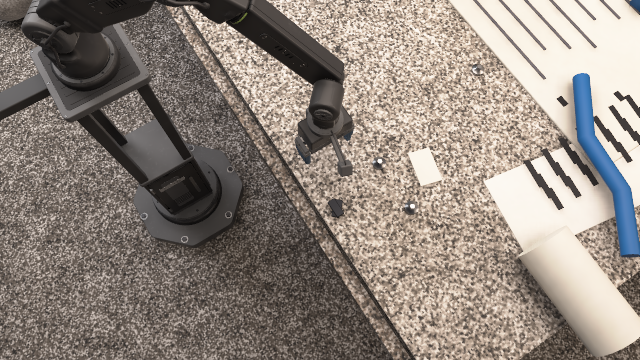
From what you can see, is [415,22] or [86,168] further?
[86,168]

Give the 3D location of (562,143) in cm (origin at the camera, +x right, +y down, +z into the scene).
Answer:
(53.7, -8.1, 112.6)

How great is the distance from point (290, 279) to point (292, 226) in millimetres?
193

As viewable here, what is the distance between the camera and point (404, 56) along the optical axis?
1.208 m

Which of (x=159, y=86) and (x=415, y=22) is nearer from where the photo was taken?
(x=415, y=22)

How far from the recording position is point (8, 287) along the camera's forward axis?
5.865 ft

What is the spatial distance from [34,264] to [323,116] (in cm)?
144.3

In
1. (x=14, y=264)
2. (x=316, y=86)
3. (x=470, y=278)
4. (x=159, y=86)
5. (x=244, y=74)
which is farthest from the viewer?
(x=159, y=86)

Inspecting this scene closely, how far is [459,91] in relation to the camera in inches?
46.36

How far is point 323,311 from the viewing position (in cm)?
176.9

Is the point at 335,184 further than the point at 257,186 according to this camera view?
No

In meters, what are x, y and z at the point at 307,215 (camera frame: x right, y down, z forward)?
(-0.027, 0.078, 1.112)

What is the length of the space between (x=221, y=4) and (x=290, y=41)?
0.123 m

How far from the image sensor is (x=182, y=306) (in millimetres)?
1771

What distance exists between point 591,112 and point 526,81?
0.514ft

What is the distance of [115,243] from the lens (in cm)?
184.3

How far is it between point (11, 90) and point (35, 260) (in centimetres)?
98.2

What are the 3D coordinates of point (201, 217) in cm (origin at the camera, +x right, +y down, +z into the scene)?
(-42.1, 13.3, 180.6)

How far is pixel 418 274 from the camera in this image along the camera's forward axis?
1.037 meters

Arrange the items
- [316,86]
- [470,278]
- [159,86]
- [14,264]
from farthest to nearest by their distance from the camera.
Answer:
1. [159,86]
2. [14,264]
3. [470,278]
4. [316,86]

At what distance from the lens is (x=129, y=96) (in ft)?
6.698

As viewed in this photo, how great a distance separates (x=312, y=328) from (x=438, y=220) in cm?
84.4

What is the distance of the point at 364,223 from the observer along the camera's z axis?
107.1 cm
